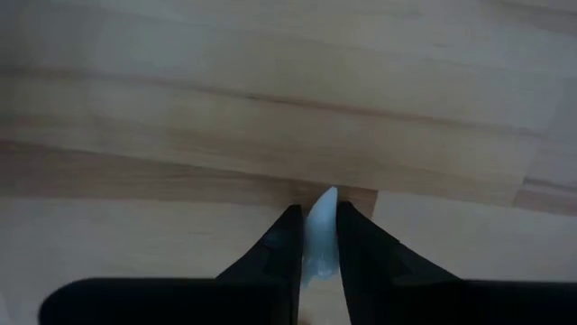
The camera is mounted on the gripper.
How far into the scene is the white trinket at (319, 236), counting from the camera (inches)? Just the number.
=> 4.0
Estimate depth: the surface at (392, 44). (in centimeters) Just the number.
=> 8.8
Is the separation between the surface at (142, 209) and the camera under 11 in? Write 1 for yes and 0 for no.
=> 1
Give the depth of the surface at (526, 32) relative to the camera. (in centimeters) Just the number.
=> 8.5
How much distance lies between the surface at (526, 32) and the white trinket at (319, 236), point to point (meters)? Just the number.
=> 0.088
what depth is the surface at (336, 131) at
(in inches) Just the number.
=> 3.9
